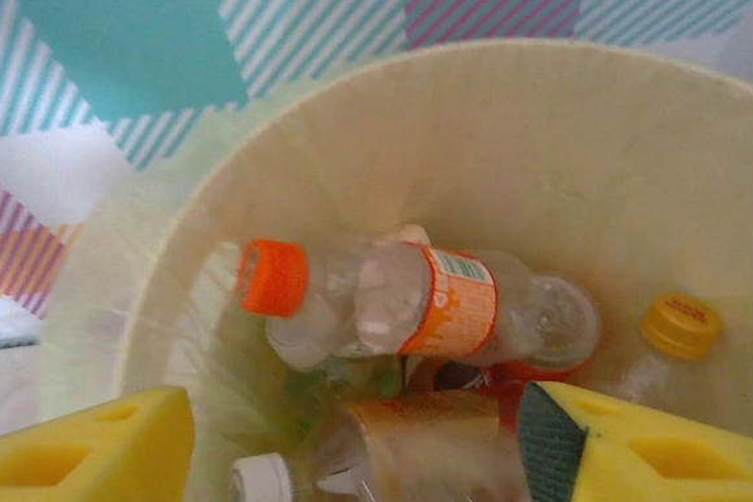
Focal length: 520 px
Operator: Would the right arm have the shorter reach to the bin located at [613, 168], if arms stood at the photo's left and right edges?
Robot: Yes
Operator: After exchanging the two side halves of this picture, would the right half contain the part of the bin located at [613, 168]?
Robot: No
